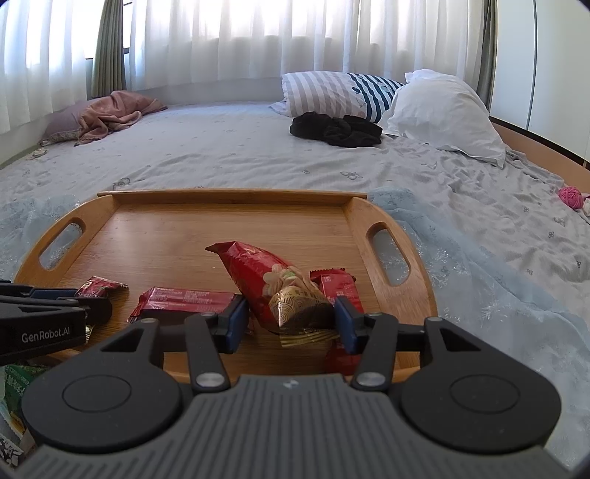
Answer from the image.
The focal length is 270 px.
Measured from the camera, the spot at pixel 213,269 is 233 mm away.
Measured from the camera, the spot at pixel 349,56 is 1270 mm away.
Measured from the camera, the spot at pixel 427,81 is 842 mm away.
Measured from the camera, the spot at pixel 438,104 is 771 mm away.
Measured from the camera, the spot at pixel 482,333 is 175 mm away.
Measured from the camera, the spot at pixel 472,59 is 1195 mm away.
